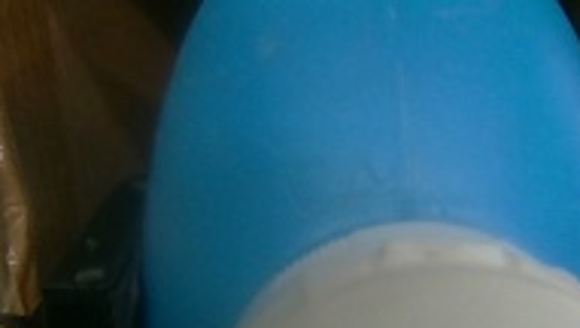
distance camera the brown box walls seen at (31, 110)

97 mm

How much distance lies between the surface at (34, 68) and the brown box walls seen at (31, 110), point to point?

7 mm

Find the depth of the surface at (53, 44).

108 mm

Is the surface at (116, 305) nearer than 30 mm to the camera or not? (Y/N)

N

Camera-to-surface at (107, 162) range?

104 mm

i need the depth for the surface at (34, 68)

100 mm

